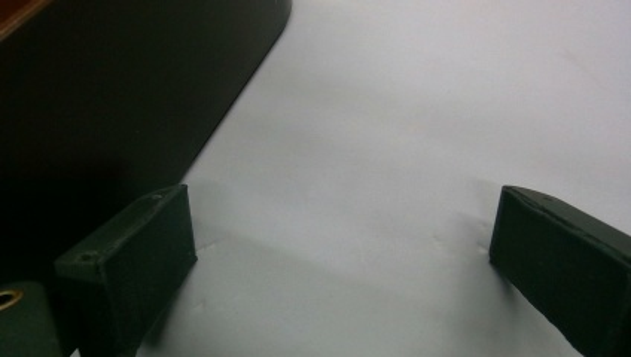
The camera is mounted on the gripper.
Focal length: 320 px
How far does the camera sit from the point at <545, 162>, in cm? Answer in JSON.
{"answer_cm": 13.3}
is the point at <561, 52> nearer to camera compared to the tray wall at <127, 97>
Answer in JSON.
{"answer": false}
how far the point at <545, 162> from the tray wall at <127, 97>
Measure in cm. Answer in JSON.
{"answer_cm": 15.8}
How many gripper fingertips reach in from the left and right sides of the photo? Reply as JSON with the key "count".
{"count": 2}
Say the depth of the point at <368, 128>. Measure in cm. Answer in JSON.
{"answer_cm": 14.3}
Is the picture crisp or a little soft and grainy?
A little soft and grainy
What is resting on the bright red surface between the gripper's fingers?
The surface between the fingers is white or pale grey, not bright red, and nothing is resting on it there.
